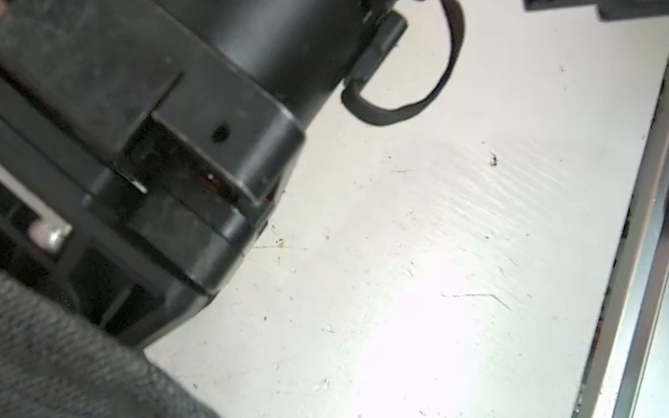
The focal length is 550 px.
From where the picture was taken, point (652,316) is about 31.8 centimeters away.
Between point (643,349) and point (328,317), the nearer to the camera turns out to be point (328,317).
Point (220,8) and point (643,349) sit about 29.1 centimeters from each other.
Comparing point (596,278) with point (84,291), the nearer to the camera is point (84,291).
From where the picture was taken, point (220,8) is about 10.0 centimeters away.
